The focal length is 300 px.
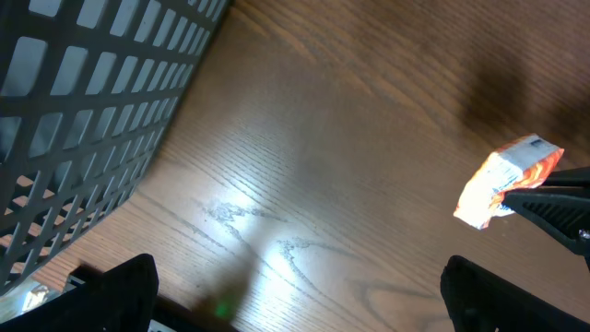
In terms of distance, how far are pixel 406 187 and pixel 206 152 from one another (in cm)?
24.6

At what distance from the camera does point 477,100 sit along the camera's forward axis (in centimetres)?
33.3

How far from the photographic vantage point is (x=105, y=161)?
233mm

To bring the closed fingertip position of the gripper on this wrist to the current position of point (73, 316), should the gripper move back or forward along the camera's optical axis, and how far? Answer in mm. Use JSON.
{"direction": "back", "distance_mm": 30}

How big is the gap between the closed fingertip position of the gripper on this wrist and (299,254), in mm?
306

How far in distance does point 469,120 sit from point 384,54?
0.401 ft

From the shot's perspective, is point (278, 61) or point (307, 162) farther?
point (307, 162)

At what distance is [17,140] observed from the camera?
13.2 cm

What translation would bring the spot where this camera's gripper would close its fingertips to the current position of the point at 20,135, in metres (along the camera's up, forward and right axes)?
(0.048, 0.037, -0.123)

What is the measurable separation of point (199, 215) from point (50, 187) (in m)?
0.212

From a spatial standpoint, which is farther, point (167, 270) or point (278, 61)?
point (167, 270)

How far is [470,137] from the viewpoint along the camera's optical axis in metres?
0.342

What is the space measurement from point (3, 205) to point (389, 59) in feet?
1.105

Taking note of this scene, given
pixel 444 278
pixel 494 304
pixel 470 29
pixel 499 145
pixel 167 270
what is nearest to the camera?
pixel 494 304

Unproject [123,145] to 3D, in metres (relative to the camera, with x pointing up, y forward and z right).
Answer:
(0.018, 0.248, -0.144)

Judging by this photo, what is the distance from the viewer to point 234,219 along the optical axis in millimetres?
385

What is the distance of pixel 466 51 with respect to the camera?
32.2 centimetres

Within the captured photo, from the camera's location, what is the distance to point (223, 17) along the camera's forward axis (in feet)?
1.087

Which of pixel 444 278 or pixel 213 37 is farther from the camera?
pixel 213 37

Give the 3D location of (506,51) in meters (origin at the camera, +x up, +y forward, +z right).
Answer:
(0.125, 0.319, 0.226)

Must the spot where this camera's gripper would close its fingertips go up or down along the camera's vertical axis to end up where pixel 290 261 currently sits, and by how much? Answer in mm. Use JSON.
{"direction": "down", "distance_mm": 90}

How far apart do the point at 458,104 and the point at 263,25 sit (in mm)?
236

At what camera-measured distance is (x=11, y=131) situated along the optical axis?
0.418ft

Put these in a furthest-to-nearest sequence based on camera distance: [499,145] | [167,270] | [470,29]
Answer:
[167,270] > [499,145] > [470,29]

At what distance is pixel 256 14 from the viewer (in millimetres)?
328

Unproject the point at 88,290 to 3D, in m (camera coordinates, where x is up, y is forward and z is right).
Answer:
(-0.030, 0.071, -0.050)

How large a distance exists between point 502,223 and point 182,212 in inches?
15.81
